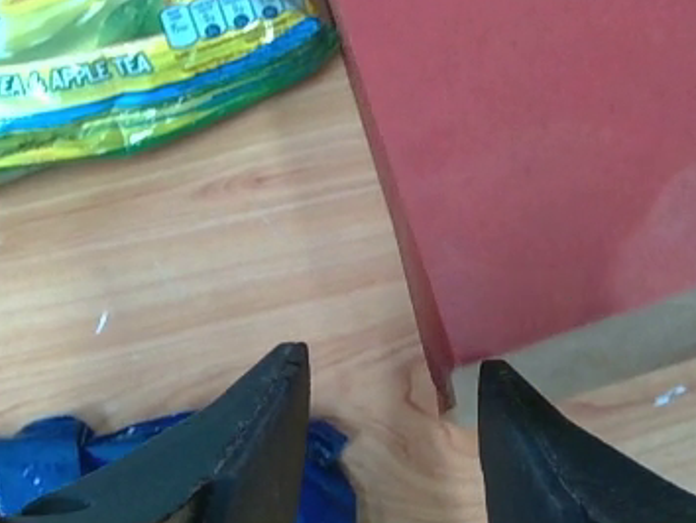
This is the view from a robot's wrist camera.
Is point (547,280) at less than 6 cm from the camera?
Nope

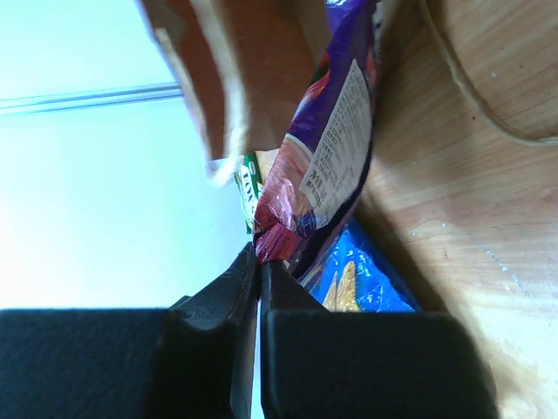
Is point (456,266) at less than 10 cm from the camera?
Nope

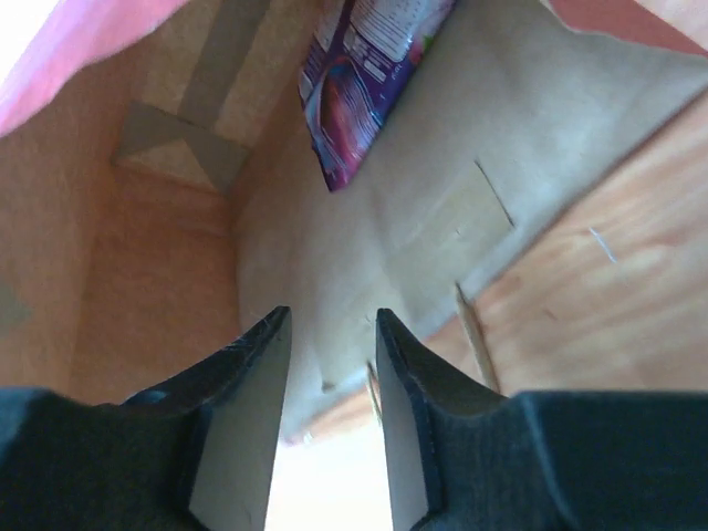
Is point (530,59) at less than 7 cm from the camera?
Nope

